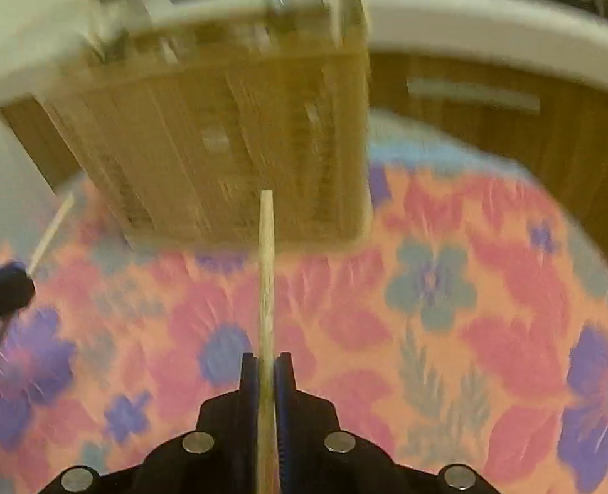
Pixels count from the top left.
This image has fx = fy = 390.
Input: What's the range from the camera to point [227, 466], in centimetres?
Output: 7.1 cm
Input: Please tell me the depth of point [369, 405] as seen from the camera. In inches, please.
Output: 7.6 in
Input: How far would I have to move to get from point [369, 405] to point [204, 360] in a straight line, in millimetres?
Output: 101 mm
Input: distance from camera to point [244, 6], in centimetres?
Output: 32.0 cm
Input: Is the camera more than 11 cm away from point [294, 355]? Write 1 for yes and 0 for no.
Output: 1
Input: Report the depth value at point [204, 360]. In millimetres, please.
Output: 219 mm
